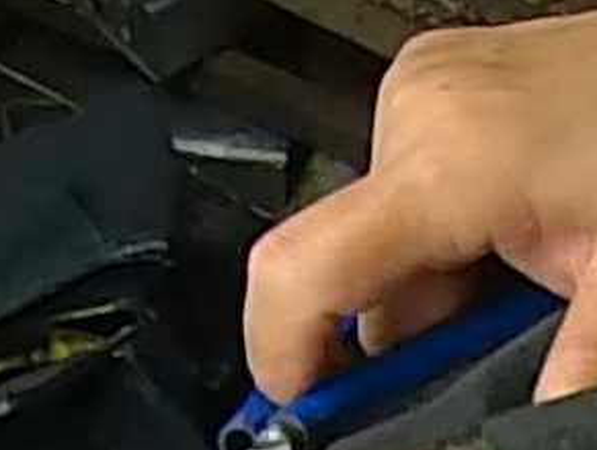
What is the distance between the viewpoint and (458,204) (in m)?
0.25

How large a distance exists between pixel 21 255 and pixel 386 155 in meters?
0.20

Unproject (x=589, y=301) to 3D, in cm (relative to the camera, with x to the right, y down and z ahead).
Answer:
(5.2, 1.3, 24.4)

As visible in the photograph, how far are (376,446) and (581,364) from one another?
0.04m

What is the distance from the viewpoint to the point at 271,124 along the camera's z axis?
1.44m

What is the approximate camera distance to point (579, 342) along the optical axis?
9.34 inches

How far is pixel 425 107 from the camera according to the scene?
25.9 cm

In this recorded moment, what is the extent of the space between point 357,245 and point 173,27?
1.17 metres

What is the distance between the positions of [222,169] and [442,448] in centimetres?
124.7

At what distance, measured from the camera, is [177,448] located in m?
0.41

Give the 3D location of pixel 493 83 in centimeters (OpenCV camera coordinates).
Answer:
(3.7, -2.7, 25.9)

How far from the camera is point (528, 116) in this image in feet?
0.83

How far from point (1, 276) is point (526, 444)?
9.85 inches

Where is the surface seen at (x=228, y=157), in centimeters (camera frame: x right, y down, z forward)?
(-7.3, -7.2, 146.5)

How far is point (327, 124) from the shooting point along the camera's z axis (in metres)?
1.42

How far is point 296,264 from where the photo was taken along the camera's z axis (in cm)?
24.8

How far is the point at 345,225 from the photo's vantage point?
247 mm

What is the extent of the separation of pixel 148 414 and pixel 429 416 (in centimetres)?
19.6
